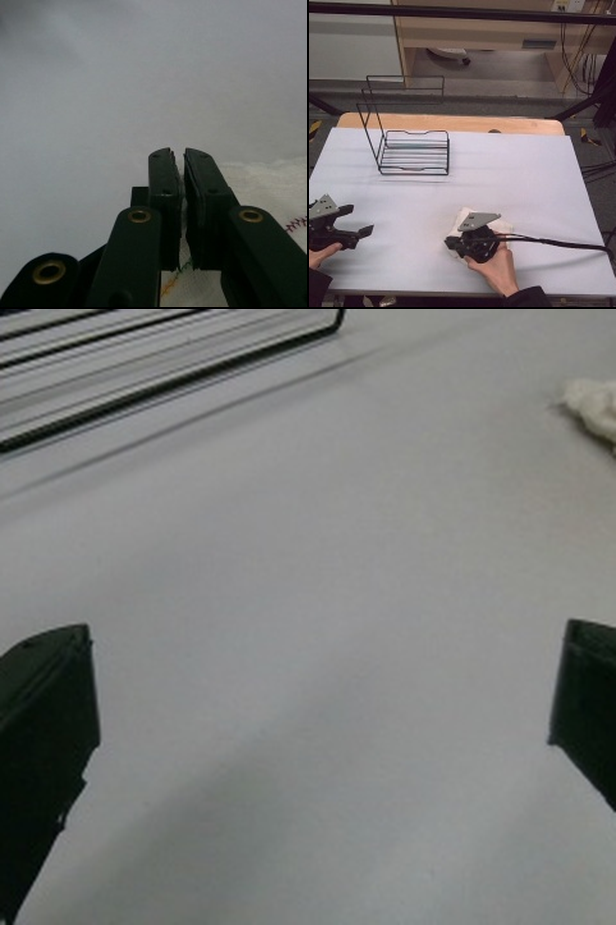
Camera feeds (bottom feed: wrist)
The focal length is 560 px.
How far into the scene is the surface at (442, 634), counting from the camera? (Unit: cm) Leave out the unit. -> 18.8
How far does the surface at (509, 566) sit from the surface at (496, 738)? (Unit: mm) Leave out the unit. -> 74
